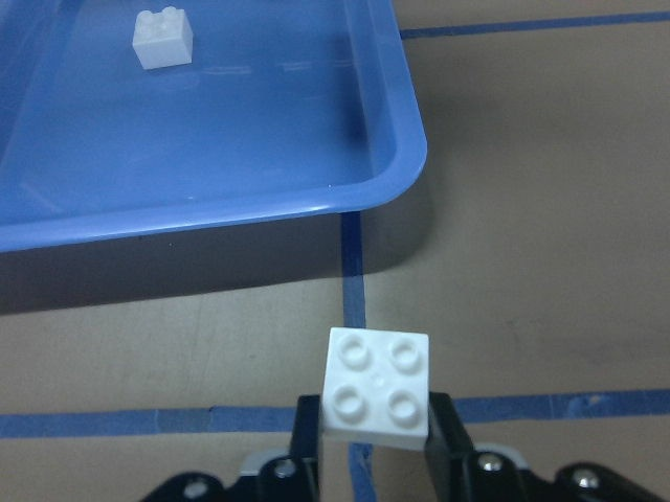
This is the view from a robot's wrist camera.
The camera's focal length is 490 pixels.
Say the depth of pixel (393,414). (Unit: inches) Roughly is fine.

About 5 inches.

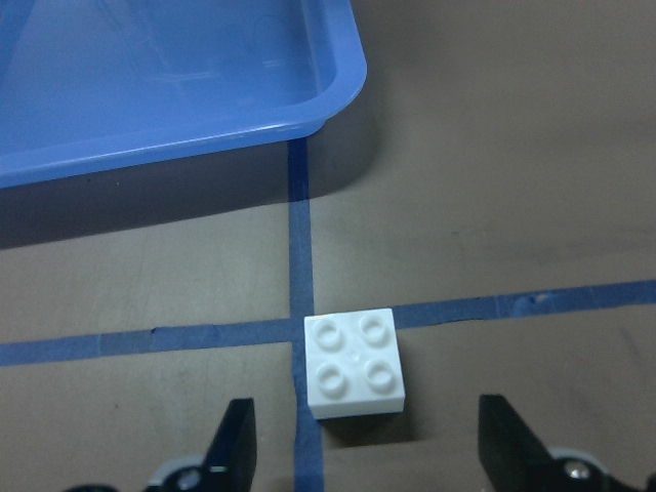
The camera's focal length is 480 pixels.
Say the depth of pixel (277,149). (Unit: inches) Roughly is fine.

About 10 inches.

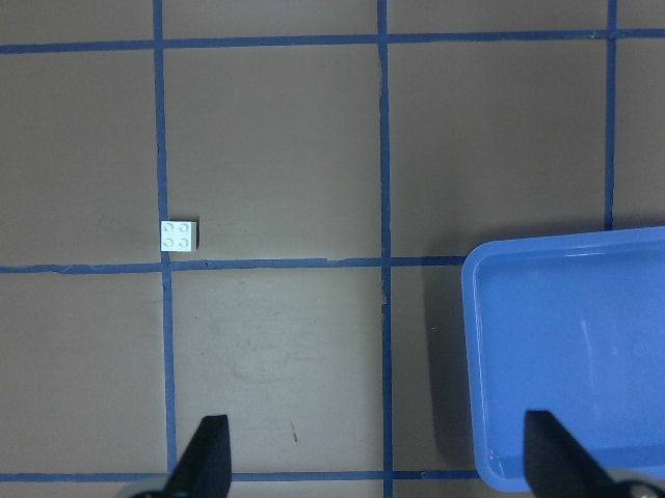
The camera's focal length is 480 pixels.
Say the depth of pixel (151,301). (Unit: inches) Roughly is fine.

About 21 inches.

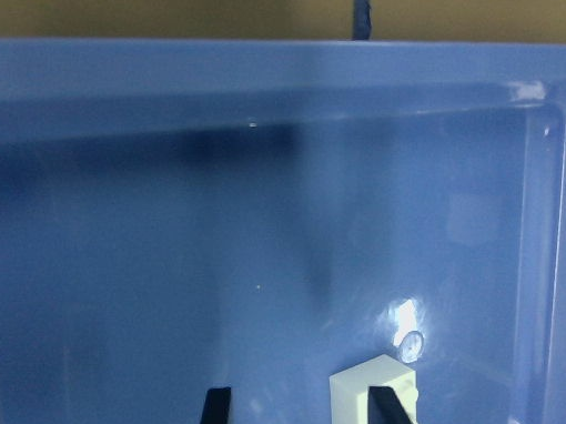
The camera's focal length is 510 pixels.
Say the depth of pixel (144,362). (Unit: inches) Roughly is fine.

About 7 inches.

